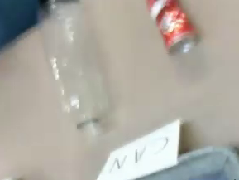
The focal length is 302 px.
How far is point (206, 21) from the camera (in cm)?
45.6
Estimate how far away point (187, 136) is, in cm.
46.0
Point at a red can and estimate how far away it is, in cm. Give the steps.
Position in the image: (167, 11)
Edge pixels: (152, 18), (180, 5)
Apparent span = sqrt((180 - 152)^2 + (18 - 5)^2) = 31 px
Actual span ≈ 4.8 cm
Distance from the camera = focal length * actual span / apparent span = 302 * 4.8 / 31 = 46.8 cm
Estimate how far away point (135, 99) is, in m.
0.498
